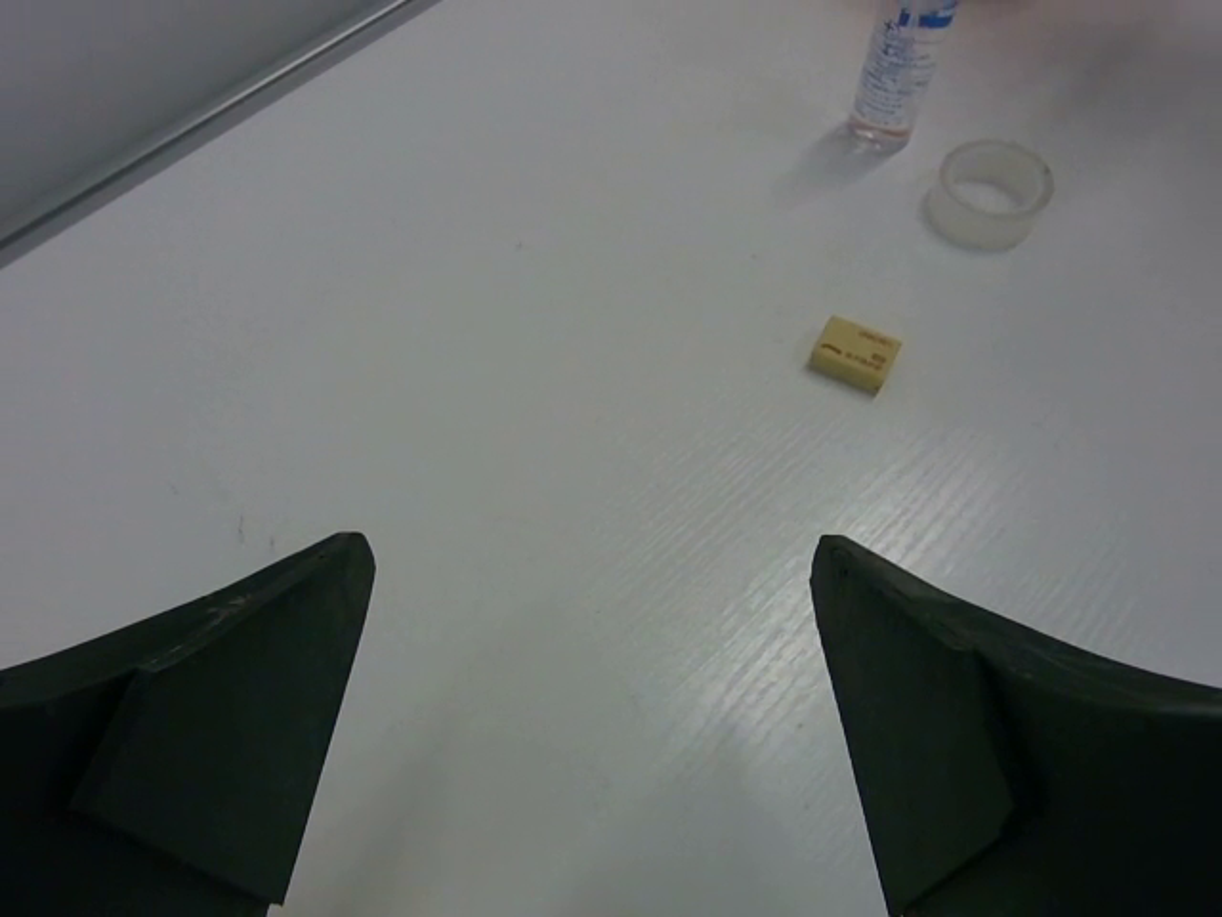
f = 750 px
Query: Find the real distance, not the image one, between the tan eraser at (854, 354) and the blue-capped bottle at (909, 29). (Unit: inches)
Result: Looks like 5.7 in.
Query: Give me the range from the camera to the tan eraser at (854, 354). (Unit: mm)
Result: Maybe 310 mm.
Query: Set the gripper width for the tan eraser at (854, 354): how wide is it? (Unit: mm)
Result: Maybe 30 mm.
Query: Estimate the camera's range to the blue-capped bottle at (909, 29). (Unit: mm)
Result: That's 317 mm.
